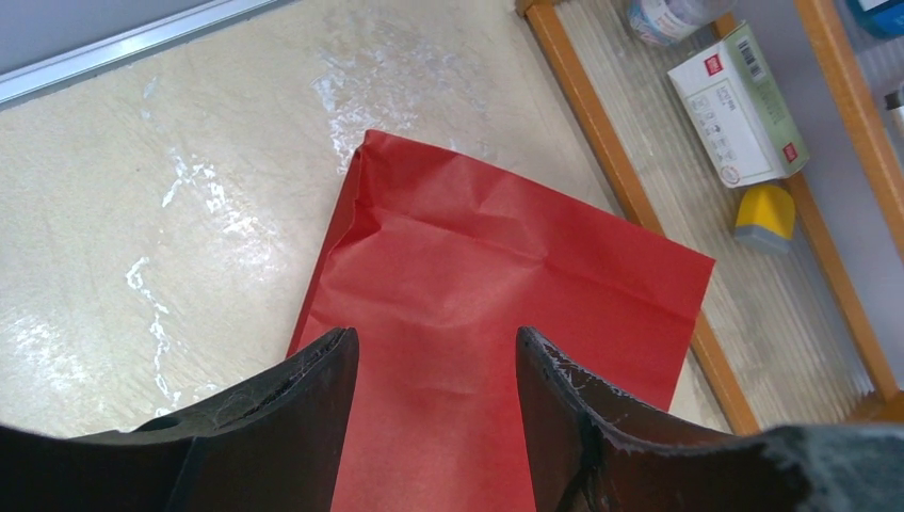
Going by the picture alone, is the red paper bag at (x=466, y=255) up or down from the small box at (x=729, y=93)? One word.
Down
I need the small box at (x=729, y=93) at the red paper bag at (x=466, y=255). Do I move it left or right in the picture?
Left
